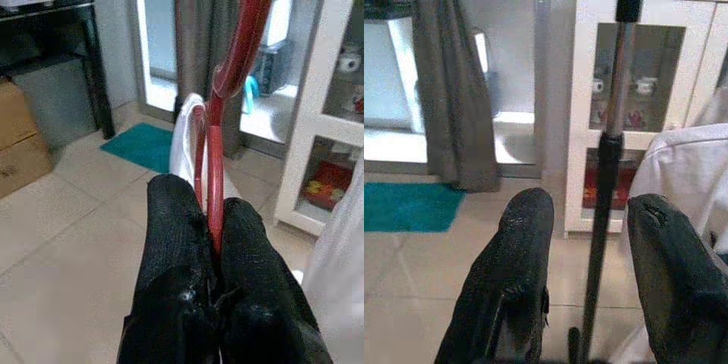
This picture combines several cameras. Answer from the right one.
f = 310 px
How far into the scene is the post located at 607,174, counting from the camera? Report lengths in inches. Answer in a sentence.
The depth is 14.5 inches.
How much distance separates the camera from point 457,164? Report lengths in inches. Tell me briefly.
Approximately 49.0 inches.
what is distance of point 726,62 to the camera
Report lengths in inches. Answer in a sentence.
Point 726,62 sits about 33.9 inches away.
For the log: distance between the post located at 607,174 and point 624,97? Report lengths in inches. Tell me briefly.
About 3.7 inches apart.
